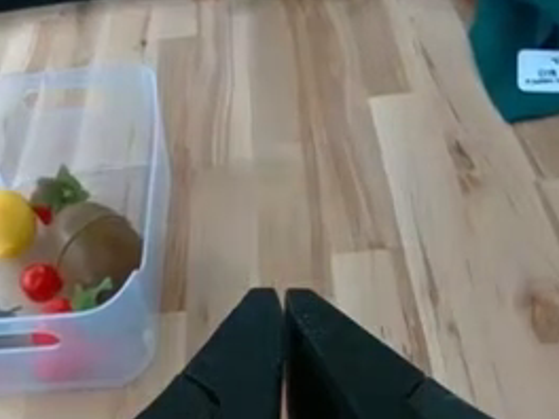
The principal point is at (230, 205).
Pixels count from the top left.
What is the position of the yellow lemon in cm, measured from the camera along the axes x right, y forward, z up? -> (-14.0, 41.9, -0.8)
